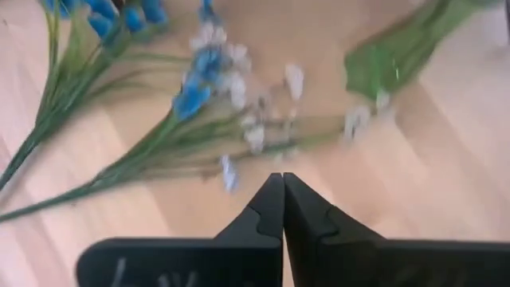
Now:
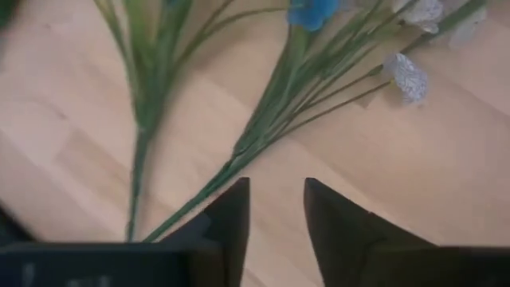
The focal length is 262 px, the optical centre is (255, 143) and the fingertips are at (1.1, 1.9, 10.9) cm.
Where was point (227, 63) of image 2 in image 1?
[124, 110]
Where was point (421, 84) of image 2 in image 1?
[235, 182]
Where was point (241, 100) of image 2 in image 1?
[122, 139]
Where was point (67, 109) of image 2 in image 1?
out of view
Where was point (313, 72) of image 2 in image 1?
[172, 144]
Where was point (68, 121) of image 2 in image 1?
out of view
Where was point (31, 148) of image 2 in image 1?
out of view
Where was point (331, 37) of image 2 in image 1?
[193, 126]
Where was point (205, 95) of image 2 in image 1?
[99, 125]
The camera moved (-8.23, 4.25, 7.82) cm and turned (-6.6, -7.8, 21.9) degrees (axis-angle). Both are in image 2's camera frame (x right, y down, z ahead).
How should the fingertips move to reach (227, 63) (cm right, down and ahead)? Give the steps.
Same point in image 1: (124, 110)
Lens distortion: small
With the camera's turn undone = (124, 110) rotated by (6.6, 7.8, -21.9) degrees = (156, 125)
Shift in x = 156 - 227 = -71 px
Pixels from centre = 156 - 255 = -99 px
Depth = (focal length * move right - pixels from centre * move ahead) / shift = (262 * (-8.23) - (-99) * 7.82) / (-71) = (-2156.26 - (-774.18)) / (-71) = -1382.08 / (-71) = 19.5 cm
Right of the camera = (x - centre x) * depth / focal length = (227 - 255) * 19.5 / 262 = -2.1 cm
Down from the camera = (y - centre y) * depth / focal length = (63 - 143) * 19.5 / 262 = -6.0 cm
Offset = (right, down, depth) - fingertips = (-2.1, -6.0, 19.5) - (1.1, 1.9, 10.9) = (-3.2, -7.9, 8.6) cm
If I closed now, would that point be between the fingertips? no
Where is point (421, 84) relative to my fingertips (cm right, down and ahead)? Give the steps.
Same point in image 1: (235, 182)
Lens distortion: small
With the camera's turn undone = (235, 182) rotated by (6.6, 7.8, -21.9) degrees = (280, 150)
Shift in x = 280 - 421 = -141 px
Pixels from centre = 280 - 255 = 25 px
Depth = (focal length * move right - pixels from centre * move ahead) / shift = (262 * (-8.23) - 25 * 7.82) / (-141) = (-2156.26 - 195.5) / (-141) = -2351.76 / (-141) = 16.7 cm
Right of the camera = (x - centre x) * depth / focal length = (421 - 255) * 16.7 / 262 = 10.6 cm
Down from the camera = (y - centre y) * depth / focal length = (84 - 143) * 16.7 / 262 = -3.8 cm
Offset = (right, down, depth) - fingertips = (10.6, -3.8, 16.7) - (1.1, 1.9, 10.9) = (9.5, -5.7, 5.8) cm
If I closed now, would that point be between the fingertips? no
